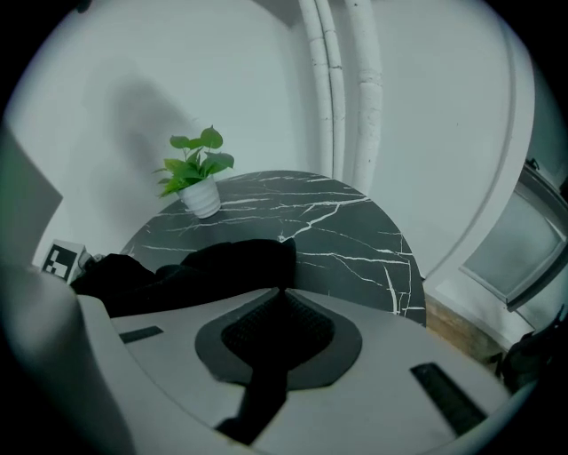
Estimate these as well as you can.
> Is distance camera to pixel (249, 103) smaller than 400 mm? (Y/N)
N.
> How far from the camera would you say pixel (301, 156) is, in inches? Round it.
34
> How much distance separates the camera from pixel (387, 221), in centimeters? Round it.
23
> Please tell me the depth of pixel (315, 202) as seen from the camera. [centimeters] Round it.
31
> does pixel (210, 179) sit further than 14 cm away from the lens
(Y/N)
Y.
